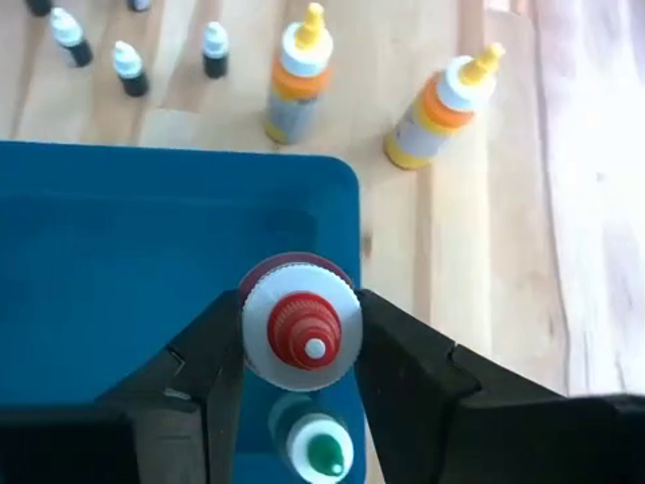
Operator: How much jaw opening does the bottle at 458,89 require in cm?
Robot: about 3.4 cm
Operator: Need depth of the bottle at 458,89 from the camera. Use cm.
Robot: about 24.5 cm
